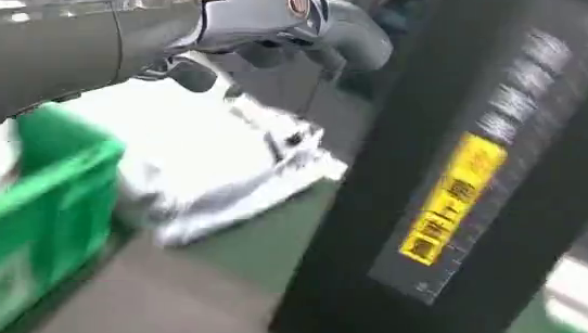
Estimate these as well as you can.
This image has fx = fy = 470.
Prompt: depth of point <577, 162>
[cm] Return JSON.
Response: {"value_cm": 29.1}

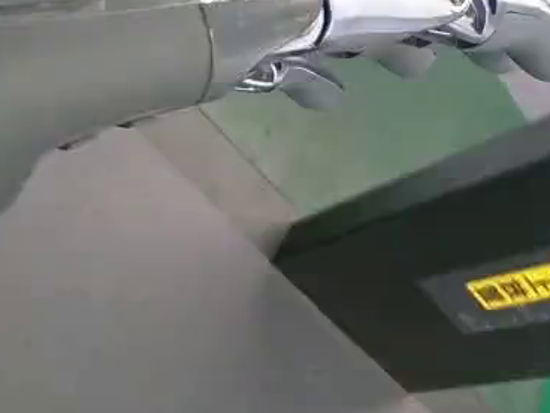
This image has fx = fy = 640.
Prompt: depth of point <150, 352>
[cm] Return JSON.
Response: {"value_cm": 36.8}

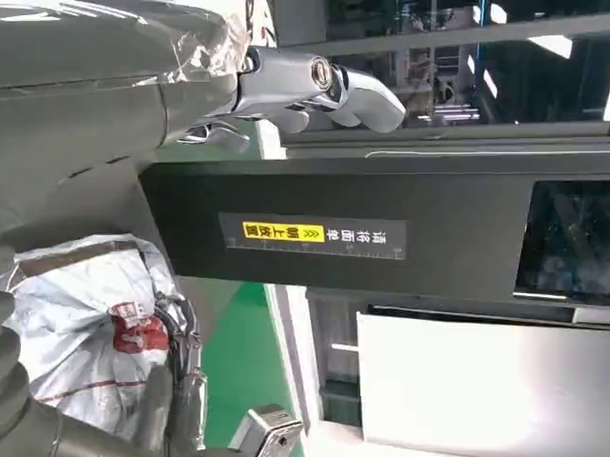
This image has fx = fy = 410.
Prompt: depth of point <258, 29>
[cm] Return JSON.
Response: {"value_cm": 63.8}

